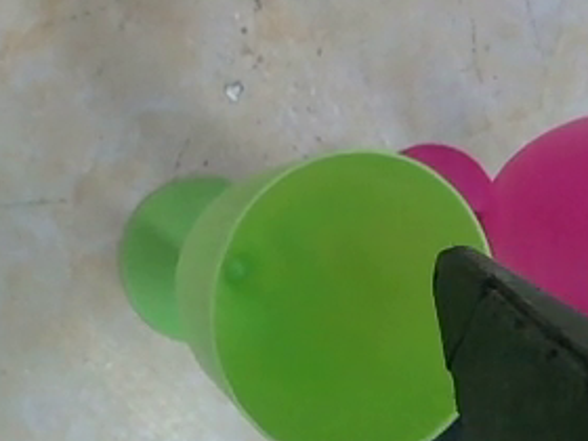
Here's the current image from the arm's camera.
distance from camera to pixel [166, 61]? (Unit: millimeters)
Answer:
It's roughly 366 mm from the lens.
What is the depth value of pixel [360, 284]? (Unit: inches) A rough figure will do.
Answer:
I'd estimate 9 in.
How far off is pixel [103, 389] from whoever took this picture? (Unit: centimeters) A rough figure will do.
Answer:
Roughly 36 cm.
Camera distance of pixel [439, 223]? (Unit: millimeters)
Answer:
I'd estimate 229 mm.
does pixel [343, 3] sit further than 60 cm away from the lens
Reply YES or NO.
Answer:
NO
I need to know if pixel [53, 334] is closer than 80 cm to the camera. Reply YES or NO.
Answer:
YES
